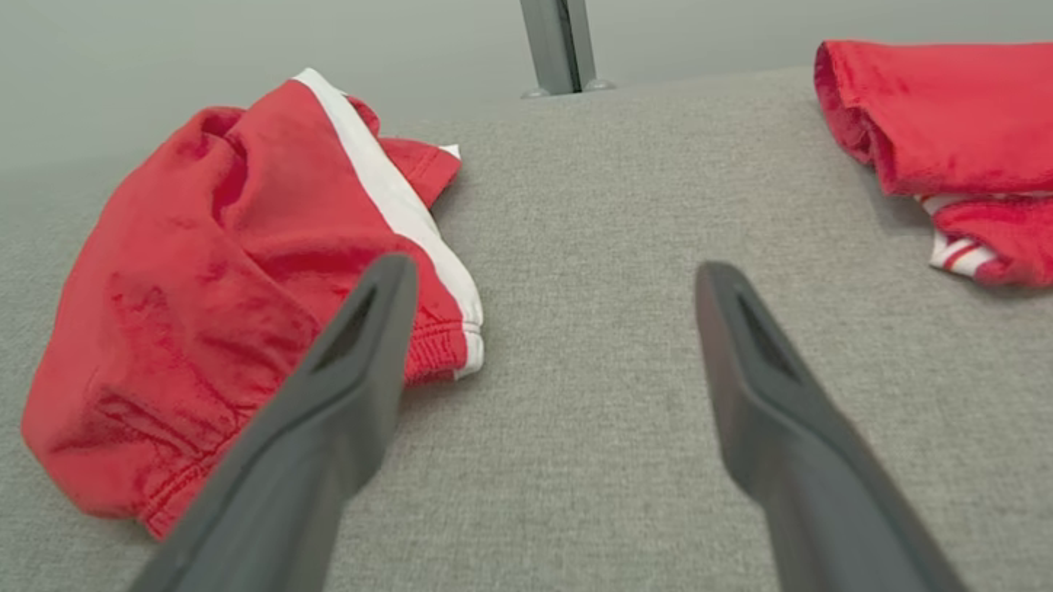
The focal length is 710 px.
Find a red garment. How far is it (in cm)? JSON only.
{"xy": [247, 224], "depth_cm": 21.8}
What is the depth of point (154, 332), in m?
0.20
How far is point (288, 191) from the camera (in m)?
0.24
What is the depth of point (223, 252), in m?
0.20
